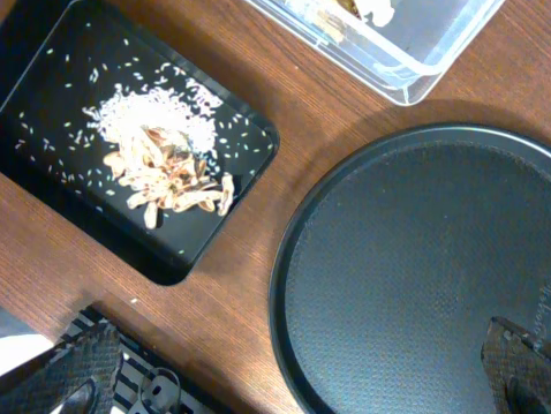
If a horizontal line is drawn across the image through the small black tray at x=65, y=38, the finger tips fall below it.
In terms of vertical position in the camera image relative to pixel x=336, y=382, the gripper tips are further up.
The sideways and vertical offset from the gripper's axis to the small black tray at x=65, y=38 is 24.4 cm to the left and 6.1 cm up.
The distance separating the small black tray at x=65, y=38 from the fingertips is 42.2 cm.
